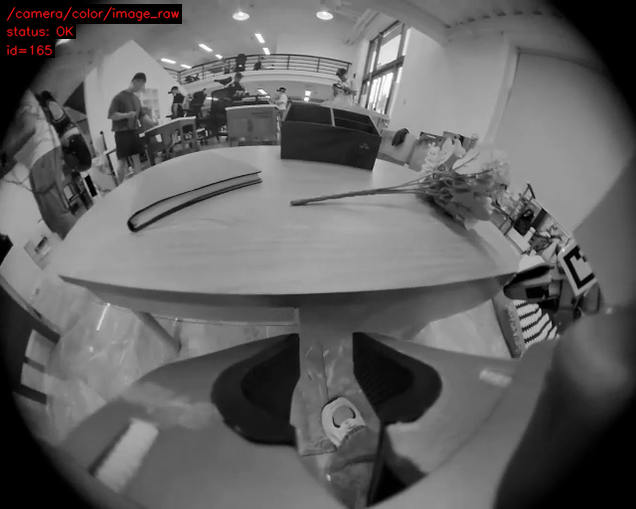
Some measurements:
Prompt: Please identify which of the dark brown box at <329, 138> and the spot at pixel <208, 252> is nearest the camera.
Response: The spot at pixel <208, 252>.

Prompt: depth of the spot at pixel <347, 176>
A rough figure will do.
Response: Roughly 0.22 m.

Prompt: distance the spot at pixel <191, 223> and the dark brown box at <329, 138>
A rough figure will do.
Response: Roughly 0.27 m.

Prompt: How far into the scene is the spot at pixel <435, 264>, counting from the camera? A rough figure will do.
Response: Roughly 0.10 m.

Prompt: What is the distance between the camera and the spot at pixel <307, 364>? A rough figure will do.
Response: Roughly 0.39 m.

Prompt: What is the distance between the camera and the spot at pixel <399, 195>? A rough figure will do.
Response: Roughly 0.20 m.

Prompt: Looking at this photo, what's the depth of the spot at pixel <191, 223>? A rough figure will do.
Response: Roughly 0.10 m.

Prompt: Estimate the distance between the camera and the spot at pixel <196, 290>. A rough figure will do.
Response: Roughly 0.06 m.

